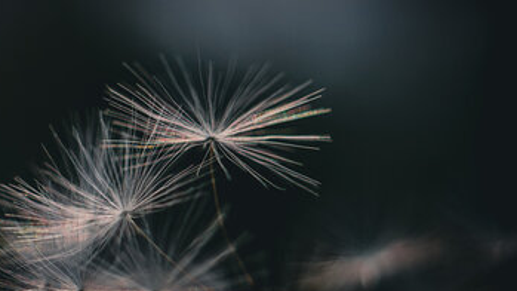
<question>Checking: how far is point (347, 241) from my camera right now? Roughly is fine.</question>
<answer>2 inches</answer>
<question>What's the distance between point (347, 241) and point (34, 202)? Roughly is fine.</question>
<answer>1 inch</answer>
